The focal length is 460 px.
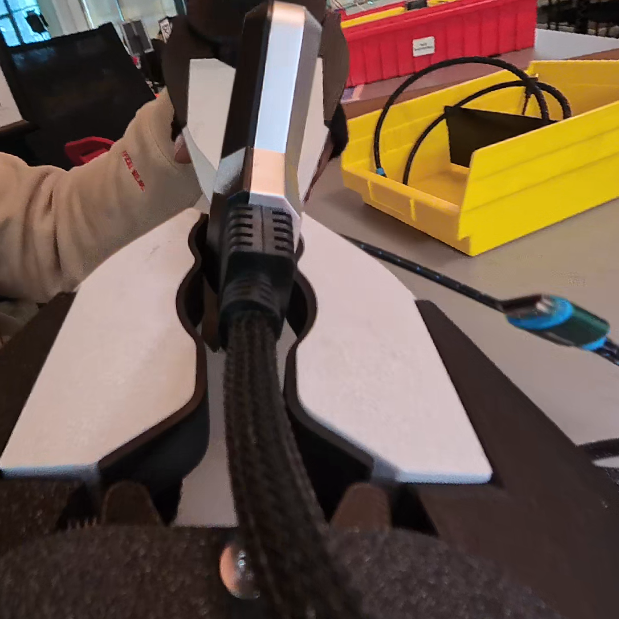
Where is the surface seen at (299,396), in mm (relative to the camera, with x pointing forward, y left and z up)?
(76, 3, -13)

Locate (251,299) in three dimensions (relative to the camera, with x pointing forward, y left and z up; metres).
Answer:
(0.081, 0.011, 0.003)

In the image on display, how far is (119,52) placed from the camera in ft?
3.839

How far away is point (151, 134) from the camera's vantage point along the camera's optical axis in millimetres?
329

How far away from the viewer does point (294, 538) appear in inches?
2.18

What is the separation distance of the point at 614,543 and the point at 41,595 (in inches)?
2.61

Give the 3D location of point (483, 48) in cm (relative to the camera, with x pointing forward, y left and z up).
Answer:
(89.1, -33.2, 52.3)

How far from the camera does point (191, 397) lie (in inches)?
2.88

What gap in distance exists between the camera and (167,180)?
1.126 feet

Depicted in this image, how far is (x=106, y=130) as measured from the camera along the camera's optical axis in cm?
112.1

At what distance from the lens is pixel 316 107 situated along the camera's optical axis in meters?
0.205

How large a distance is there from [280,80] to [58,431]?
0.267 feet

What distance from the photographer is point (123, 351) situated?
7.8 centimetres

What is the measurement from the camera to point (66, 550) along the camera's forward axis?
0.051 meters
